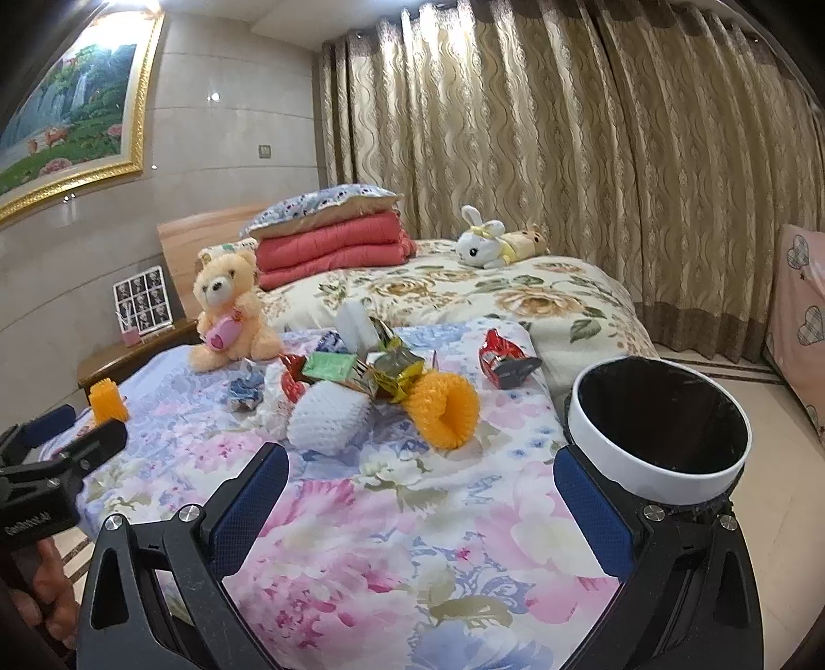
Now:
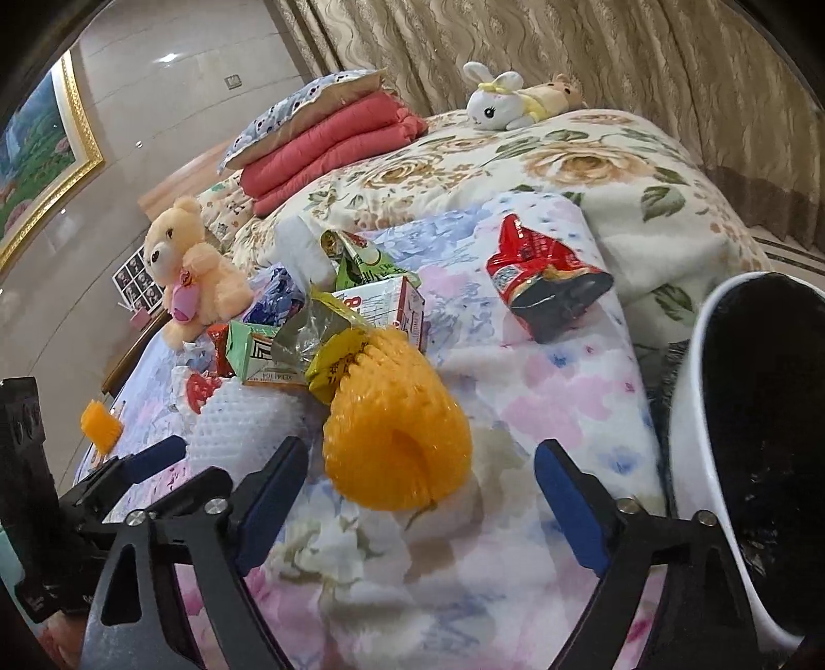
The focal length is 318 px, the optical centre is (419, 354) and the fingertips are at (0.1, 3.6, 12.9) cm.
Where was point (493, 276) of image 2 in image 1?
[482, 355]
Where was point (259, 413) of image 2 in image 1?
[354, 401]
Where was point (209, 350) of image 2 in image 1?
[269, 370]
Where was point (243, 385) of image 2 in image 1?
[339, 385]
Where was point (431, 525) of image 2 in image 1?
[457, 455]
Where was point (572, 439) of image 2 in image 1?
[520, 425]
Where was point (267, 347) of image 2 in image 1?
[361, 365]
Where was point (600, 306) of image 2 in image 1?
[534, 378]
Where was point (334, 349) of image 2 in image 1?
[413, 369]
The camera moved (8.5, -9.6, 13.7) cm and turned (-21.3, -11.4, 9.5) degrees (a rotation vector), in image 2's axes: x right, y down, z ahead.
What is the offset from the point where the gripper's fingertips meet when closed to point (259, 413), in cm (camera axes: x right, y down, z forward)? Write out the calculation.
Same point in image 1: (354, 401)
Lens distortion: too large to triangulate
Estimated depth: about 15.6 cm
Right of the camera: about -8.8 cm
Down from the camera: about 3.3 cm
From the fingertips = (right, down, depth) - fingertips = (-8.8, 3.3, 15.6) - (0.1, 3.6, 12.9) = (-8.9, -0.3, 2.7) cm
If I closed now, would that point be between the fingertips? no
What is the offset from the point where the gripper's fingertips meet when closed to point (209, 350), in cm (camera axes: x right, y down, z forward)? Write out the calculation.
Same point in image 1: (269, 370)
Lens distortion: too large to triangulate
Estimated depth: about 27.4 cm
Right of the camera: about -21.5 cm
Down from the camera: about -0.4 cm
From the fingertips = (right, down, depth) - fingertips = (-21.5, -0.4, 27.4) - (0.1, 3.6, 12.9) = (-21.6, -4.0, 14.5) cm
If I closed now, would that point be between the fingertips? no
